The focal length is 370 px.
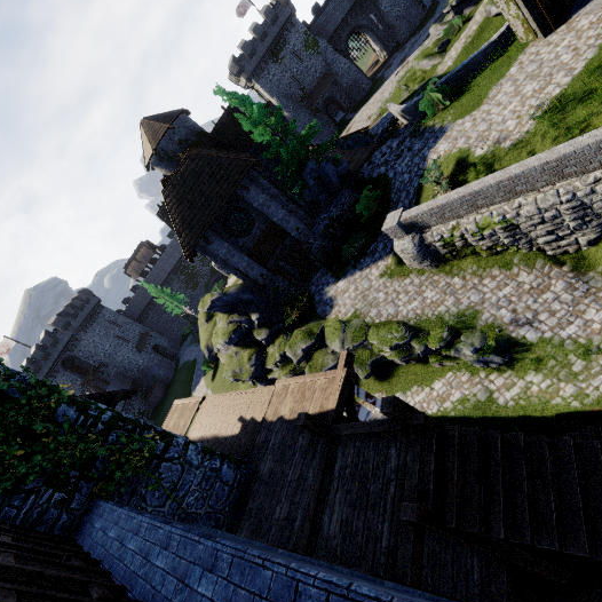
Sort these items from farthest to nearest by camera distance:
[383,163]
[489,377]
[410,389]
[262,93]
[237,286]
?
[262,93] > [237,286] > [383,163] > [410,389] > [489,377]

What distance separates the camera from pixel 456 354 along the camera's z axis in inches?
575

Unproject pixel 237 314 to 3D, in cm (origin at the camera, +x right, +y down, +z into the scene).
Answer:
(-423, 88, 2493)

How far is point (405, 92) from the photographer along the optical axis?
31.4 meters

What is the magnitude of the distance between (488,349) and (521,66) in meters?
11.9

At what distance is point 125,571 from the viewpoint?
5668 mm

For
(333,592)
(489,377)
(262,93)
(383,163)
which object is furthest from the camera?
(262,93)

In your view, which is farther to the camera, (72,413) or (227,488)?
(227,488)

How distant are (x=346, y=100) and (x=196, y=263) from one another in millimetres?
35749

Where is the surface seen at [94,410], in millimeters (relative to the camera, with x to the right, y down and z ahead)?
(-5660, 3006, 10312)

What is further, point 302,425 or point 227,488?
point 227,488

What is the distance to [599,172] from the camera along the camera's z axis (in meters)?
10.6

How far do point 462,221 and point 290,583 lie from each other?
1464 cm

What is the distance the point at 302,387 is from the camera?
12.3 m

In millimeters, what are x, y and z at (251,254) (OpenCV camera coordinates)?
(-3160, -2997, 23832)

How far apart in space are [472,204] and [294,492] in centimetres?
1189

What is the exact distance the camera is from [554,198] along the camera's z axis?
460 inches

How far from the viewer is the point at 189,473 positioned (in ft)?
36.6

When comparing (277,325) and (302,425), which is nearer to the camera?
(302,425)

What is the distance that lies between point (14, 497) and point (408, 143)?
21949 millimetres

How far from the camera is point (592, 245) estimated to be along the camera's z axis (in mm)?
12225

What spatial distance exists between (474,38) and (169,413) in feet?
108

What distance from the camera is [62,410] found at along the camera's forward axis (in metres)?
9.87
